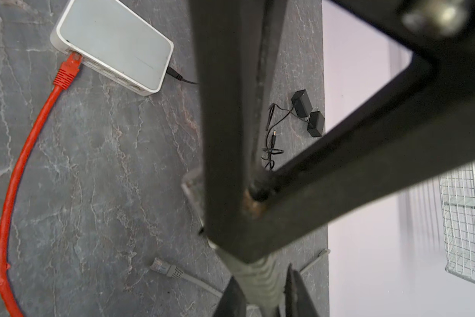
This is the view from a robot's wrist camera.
Prompt: If the camera rolled a half turn around its lens axis, which side of the image would the red plug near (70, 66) be on, right or left?
Response: right

Prompt: Suppose a sheet of paper hides the photo's right half. Would most of the red plug be hidden?
Response: no

